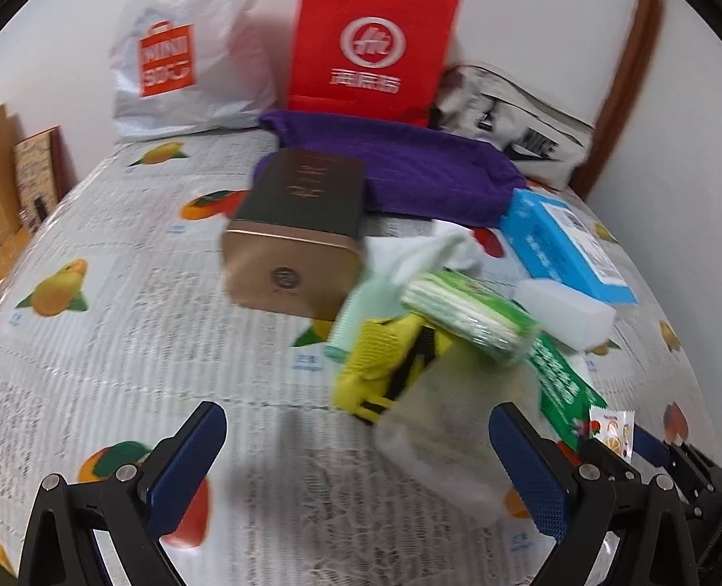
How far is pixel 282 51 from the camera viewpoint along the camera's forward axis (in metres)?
0.382

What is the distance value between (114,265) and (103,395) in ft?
0.373

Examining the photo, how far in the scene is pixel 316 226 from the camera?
0.556 ft

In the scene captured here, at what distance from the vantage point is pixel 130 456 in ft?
0.385

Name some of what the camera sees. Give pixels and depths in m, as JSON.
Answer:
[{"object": "gold-ended dark box", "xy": [294, 229], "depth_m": 0.165}]

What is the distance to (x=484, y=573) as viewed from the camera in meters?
0.109

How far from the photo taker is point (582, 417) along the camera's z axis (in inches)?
7.08

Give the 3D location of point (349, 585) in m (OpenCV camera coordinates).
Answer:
(-0.005, 0.137, 0.101)

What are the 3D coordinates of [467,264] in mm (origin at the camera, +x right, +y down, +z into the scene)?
(80, -22, 228)

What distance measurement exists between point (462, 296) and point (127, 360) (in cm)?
19.9

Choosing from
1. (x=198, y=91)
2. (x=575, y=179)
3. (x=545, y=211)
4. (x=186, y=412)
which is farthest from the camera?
(x=575, y=179)

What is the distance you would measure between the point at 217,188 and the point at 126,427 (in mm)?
240

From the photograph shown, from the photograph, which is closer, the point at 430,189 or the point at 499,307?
the point at 499,307

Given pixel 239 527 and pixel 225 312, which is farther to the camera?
pixel 225 312

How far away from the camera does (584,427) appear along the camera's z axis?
0.176 meters

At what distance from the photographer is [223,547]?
0.333 feet

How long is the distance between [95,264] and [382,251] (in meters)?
0.232

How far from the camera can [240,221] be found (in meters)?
0.163
